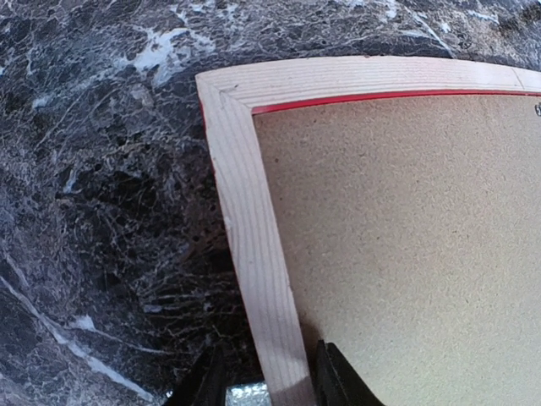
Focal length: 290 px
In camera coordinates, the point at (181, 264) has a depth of 10cm.
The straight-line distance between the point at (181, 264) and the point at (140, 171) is 4cm.
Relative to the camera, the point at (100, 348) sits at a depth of 9cm.
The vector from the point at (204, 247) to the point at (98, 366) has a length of 7cm.
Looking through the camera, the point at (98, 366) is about 9cm away.
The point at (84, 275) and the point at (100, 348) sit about 3cm from each other.
